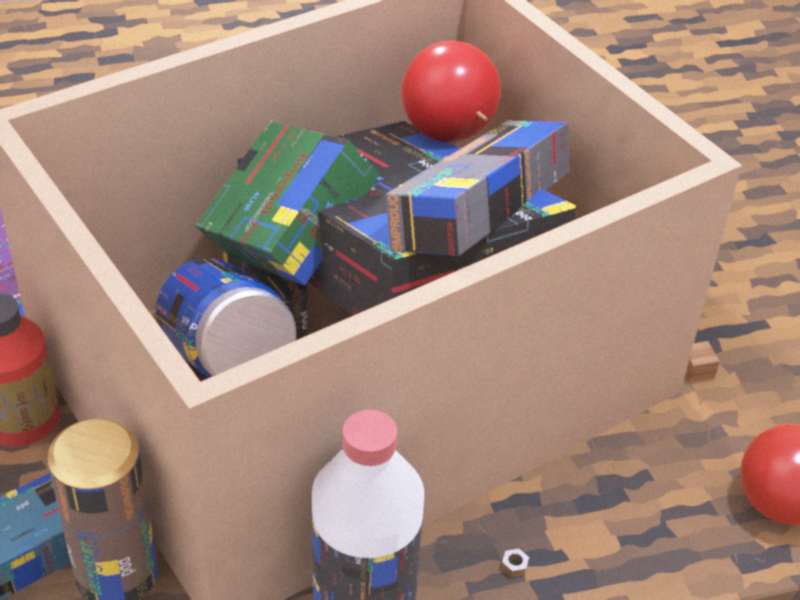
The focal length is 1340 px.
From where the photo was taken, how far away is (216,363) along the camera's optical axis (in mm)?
879

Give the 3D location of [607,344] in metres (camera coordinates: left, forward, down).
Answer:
(-0.142, 0.913, 0.030)

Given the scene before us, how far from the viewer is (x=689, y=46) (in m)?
1.368

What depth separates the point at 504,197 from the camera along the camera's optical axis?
0.876 m

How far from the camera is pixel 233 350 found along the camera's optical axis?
0.883 m

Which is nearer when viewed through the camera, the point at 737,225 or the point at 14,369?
the point at 14,369

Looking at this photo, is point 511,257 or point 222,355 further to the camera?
point 222,355

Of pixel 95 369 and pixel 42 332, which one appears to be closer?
pixel 95 369

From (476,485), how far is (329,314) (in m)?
0.210

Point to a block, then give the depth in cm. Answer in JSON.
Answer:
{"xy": [702, 363], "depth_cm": 101.5}

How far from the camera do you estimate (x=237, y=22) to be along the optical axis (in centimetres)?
137.0

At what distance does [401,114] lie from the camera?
1086 mm

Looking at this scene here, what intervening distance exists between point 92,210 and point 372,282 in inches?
9.22

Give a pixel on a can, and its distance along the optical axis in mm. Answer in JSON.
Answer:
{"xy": [104, 510], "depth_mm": 791}

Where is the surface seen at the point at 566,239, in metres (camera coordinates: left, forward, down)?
(-0.101, 0.810, -0.037)

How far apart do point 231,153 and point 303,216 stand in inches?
5.46

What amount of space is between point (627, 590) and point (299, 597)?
21.8 centimetres

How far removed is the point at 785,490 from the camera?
896 mm

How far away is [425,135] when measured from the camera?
1.031 meters
